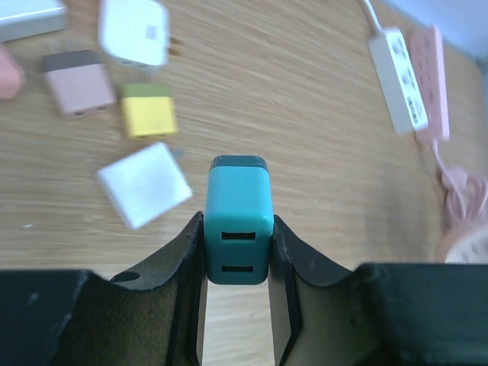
Q1. What's the end-to-end length of the teal plug at column 238, row 217?
A1. 0.055 m

Q2. How wide does the teal plug at column 238, row 217 measure?
A2. 0.025 m

Q3. Please identify which of the socket at column 425, row 47 and the teal plug at column 238, row 217 is nearest the camera.
A3. The teal plug

